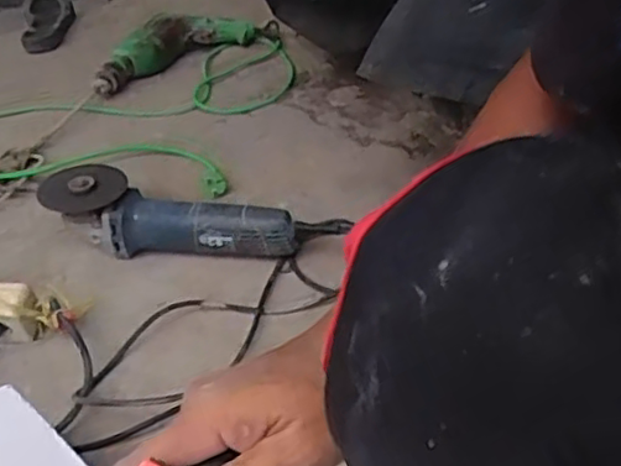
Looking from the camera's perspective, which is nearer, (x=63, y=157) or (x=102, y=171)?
(x=102, y=171)

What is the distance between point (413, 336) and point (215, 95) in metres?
1.002

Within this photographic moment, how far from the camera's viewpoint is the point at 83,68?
1.286 m

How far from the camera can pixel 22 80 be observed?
127.4 centimetres

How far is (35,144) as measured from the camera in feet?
3.487

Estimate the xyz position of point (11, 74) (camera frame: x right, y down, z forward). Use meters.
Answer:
(-0.518, -0.275, 1.289)

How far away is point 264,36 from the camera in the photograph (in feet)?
4.217

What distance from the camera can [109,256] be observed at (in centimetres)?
85.8

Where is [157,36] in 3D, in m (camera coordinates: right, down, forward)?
(-0.254, -0.327, 1.233)

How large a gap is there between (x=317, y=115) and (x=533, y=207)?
930 mm

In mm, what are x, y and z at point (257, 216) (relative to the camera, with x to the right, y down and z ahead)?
(-58, -18, 830)

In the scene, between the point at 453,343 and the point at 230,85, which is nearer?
the point at 453,343

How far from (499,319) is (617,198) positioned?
46mm

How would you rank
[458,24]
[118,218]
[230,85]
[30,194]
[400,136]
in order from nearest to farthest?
[458,24] < [118,218] < [30,194] < [400,136] < [230,85]

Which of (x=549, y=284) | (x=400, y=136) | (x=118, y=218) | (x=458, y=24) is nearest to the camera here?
(x=549, y=284)

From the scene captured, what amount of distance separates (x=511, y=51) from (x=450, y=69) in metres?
0.060

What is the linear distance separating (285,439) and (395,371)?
0.466 feet

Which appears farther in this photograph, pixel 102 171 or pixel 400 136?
pixel 400 136

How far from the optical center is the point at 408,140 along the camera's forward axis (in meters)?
1.052

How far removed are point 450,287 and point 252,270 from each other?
64.6 centimetres

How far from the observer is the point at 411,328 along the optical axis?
0.669ft

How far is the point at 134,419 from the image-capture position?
673mm

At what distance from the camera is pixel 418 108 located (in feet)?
3.569
